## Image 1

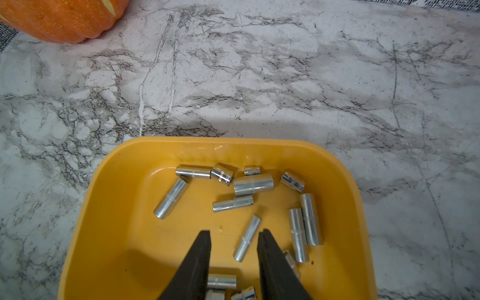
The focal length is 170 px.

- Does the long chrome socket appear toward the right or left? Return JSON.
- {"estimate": "left"}
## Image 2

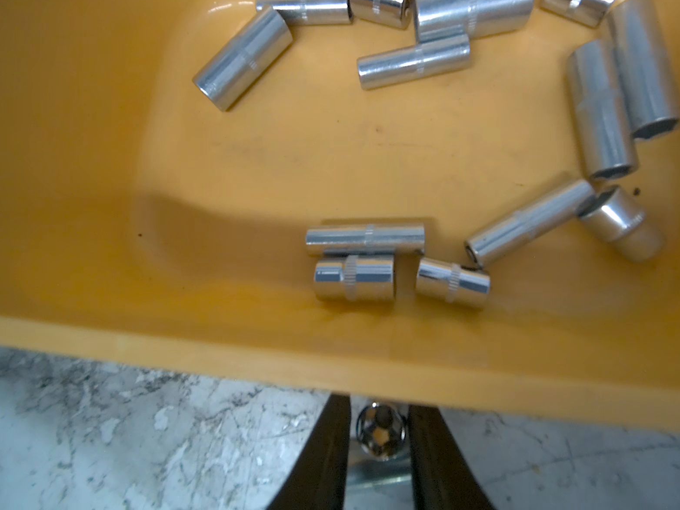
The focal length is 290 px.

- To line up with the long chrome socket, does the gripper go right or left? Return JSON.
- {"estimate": "right"}
